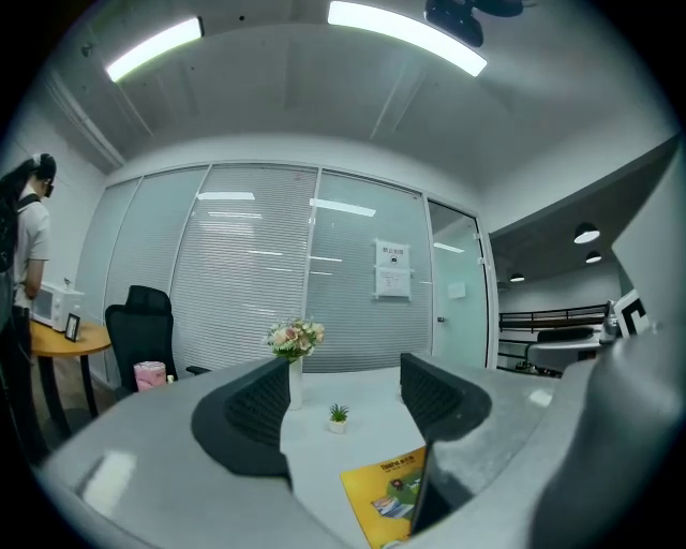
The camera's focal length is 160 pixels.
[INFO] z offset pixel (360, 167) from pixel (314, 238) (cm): 22
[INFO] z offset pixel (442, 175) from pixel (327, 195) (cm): 40
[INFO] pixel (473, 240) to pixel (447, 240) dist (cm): 35
